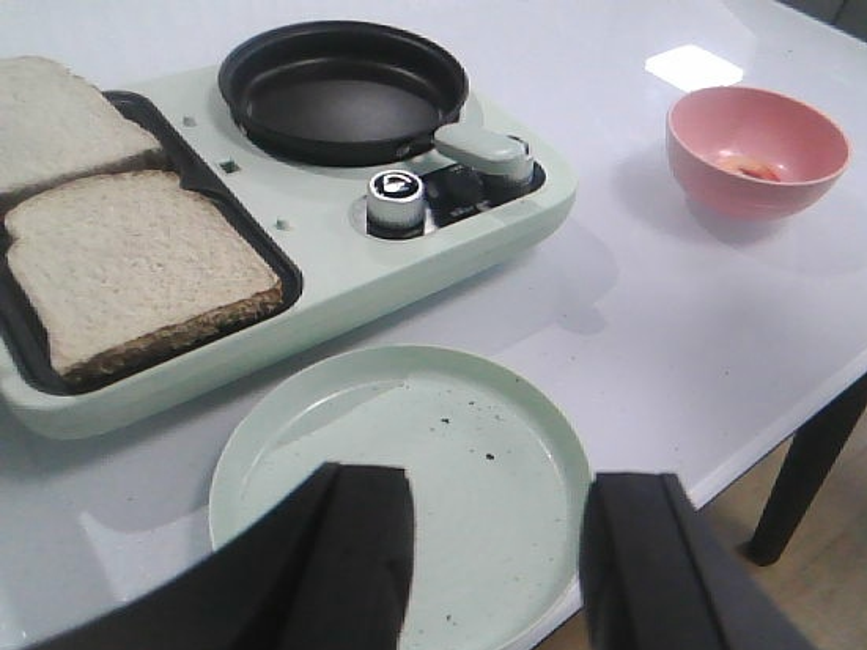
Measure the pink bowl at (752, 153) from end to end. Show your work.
Actual size ≈ 13.4 cm
Endpoints: (665, 139), (844, 169)
Size in pixels = √((844 - 665)² + (169 - 139)²) = 181 px
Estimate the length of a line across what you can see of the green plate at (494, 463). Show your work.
Actual size ≈ 18.2 cm
Endpoints: (269, 394), (562, 595)
Size in pixels = √((562 - 269)² + (595 - 394)²) = 355 px
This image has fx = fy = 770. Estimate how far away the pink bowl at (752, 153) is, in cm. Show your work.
Distance = focal length · actual size / size in pixels = 770 · 13.4 / 181 = 57.0 cm
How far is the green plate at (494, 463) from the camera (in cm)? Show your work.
Distance = focal length · actual size / size in pixels = 770 · 18.2 / 355 = 39.5 cm
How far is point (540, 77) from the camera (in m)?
0.720
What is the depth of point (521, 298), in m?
0.510
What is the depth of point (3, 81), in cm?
44.3
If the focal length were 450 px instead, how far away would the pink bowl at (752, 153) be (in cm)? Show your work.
Distance = focal length · actual size / size in pixels = 450 · 13.4 / 181 = 33.3 cm
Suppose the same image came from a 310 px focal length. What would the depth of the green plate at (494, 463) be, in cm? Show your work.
Distance = focal length · actual size / size in pixels = 310 · 18.2 / 355 = 15.9 cm
